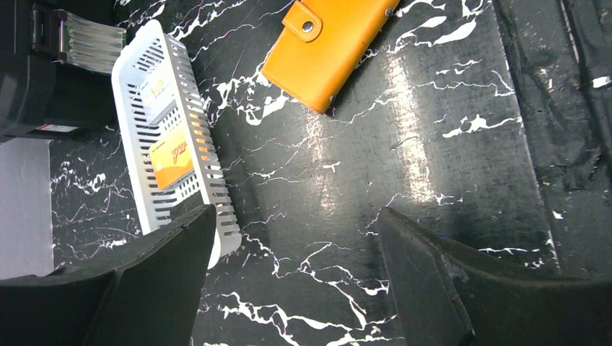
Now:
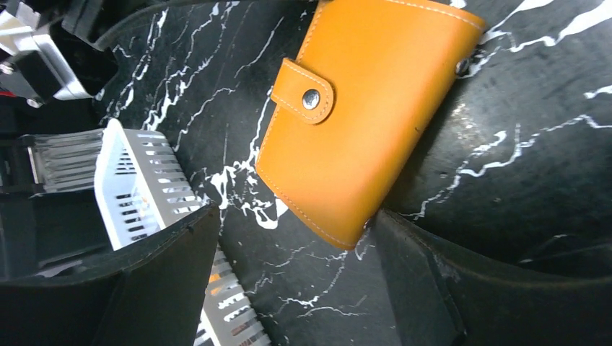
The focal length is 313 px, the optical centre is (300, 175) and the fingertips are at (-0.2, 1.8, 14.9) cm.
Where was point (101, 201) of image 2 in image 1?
[115, 84]
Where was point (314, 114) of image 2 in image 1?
[307, 36]
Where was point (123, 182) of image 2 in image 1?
[135, 75]
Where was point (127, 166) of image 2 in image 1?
[145, 62]
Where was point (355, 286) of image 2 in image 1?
[302, 163]
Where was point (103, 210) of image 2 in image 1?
[116, 91]
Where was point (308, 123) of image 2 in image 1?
[303, 41]
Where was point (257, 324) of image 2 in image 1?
[226, 191]
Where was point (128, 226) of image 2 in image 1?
[134, 109]
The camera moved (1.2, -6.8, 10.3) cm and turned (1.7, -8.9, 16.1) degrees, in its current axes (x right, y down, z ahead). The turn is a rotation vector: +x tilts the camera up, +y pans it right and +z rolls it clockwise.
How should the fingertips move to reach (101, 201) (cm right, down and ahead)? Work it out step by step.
In image 1: (115, 84)
Lens distortion: small
Without the rotation = (115, 84) rotated by (-1.7, 8.9, -16.1) degrees = (161, 144)
Parallax in x = 161 − 101 = 60 px
Pixels from centre = 161 − 300 = -139 px
Depth = (focal length × move right − pixels from centre × move ahead) / parallax = (313 × 1.2 − (-139) × 10.3) / 60 = (375.6 − (-1431.7)) / 60 = 1807.3 / 60 = 30.1 cm
Right of the camera ≈ -19.3 cm
Down from the camera ≈ 2.5 cm
Offset = (right, down, depth) − fingertips = (-19.3, 2.5, 30.1) − (-0.2, 1.8, 14.9) = (-19.1, 0.7, 15.2) cm
Would closing now pinch that exact spot? no
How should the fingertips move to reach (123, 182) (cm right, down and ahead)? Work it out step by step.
In image 1: (135, 75)
Lens distortion: small
Without the rotation = (135, 75) rotated by (-1.7, 8.9, -16.1) degrees = (175, 131)
Parallax in x = 175 − 123 = 52 px
Pixels from centre = 175 − 300 = -125 px
Depth = (focal length × move right − pixels from centre × move ahead) / parallax = (313 × 1.2 − (-125) × 10.3) / 52 = (375.6 − (-1287.5)) / 52 = 1663.1 / 52 = 32.0 cm
Right of the camera ≈ -18.3 cm
Down from the camera ≈ 0.7 cm
Offset = (right, down, depth) − fingertips = (-18.3, 0.7, 32.0) − (-0.2, 1.8, 14.9) = (-18.1, -1.1, 17.1) cm
Would closing now pinch that exact spot? no
